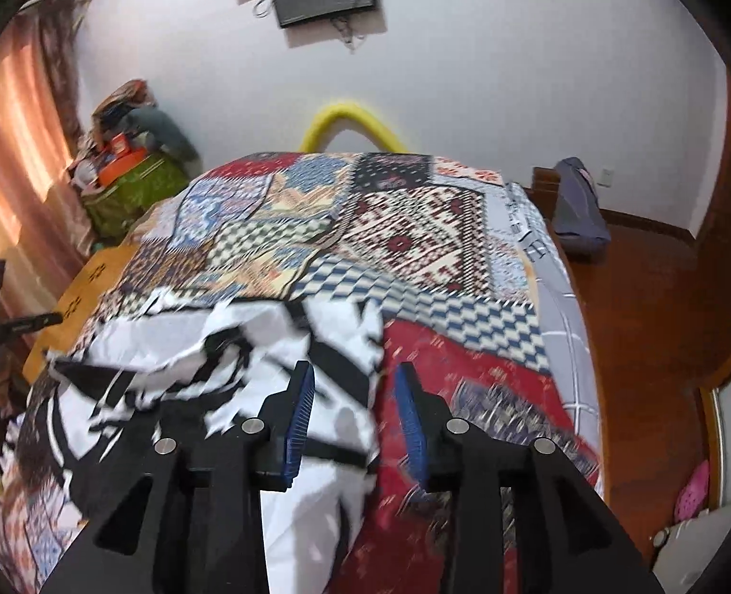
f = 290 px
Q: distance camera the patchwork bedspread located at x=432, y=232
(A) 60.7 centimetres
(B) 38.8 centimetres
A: B
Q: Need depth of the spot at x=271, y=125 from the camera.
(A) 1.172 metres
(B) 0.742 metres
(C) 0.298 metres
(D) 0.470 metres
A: A
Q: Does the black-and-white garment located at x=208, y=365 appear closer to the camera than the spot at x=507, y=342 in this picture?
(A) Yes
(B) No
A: A
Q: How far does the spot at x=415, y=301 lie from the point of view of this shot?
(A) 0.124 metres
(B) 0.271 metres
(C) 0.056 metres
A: B
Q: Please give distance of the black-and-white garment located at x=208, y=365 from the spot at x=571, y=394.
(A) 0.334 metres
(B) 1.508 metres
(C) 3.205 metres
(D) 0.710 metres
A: A
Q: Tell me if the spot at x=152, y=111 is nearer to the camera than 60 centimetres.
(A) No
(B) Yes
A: A
